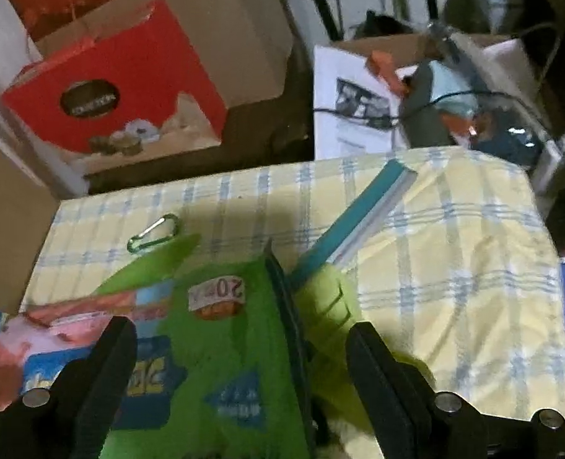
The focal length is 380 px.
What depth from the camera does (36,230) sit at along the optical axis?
0.971 feet

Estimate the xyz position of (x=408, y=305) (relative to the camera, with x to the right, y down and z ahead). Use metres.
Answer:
(0.065, 0.039, 0.185)

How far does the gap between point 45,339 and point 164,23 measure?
1.437 ft

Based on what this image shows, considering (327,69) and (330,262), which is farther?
(327,69)

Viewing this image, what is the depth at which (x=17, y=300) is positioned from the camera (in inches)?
10.52

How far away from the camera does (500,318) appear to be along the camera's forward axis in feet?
0.531

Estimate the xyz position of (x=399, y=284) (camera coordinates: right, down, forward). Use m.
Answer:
(0.062, 0.029, 0.194)

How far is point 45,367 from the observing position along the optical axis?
0.170 m

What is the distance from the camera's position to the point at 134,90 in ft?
1.636

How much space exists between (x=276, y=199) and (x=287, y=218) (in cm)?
1.9

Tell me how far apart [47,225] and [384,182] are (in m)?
0.295

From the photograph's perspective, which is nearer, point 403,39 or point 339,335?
point 339,335

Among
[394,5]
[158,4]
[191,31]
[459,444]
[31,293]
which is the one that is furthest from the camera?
[394,5]

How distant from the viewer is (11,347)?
0.184m

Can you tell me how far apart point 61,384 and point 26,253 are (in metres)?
0.272

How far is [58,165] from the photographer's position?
63.4 cm

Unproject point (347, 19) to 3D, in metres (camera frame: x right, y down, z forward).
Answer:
(0.173, -0.518, 0.838)

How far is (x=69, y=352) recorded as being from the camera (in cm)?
17.5

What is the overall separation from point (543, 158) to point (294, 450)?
40.7 cm

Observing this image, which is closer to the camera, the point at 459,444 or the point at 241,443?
the point at 459,444

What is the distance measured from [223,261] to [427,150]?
151 mm

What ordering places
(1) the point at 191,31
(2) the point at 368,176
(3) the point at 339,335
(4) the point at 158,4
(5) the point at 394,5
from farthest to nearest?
(5) the point at 394,5 > (1) the point at 191,31 > (4) the point at 158,4 > (2) the point at 368,176 > (3) the point at 339,335

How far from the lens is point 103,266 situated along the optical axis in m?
0.266
